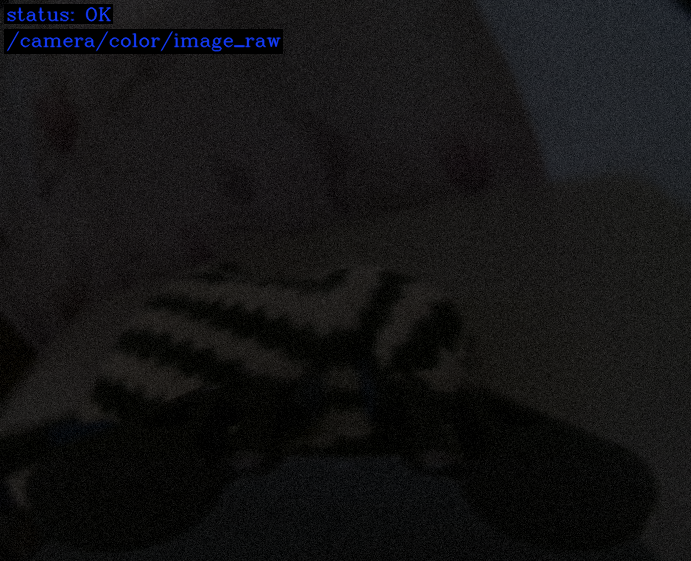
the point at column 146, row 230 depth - 510 mm
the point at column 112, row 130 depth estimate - 384 mm
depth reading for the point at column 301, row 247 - 384 mm
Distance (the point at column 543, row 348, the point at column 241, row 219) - 437 mm
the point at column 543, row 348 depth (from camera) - 149 mm
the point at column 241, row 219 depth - 469 mm
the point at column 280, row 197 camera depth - 434 mm
